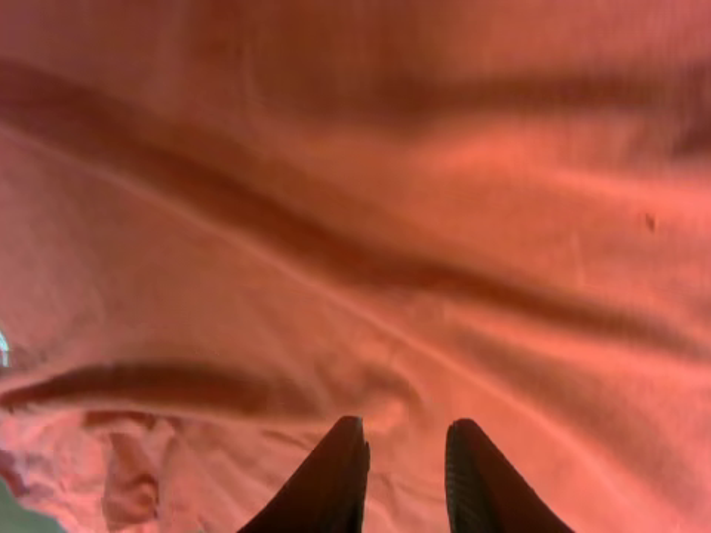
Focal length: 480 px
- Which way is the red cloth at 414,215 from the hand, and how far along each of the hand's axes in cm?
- 0.3 centimeters to the right, 1.5 centimeters up, 9.5 centimeters forward.
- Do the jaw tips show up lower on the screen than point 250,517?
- No.
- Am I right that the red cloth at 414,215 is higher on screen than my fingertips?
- Yes.
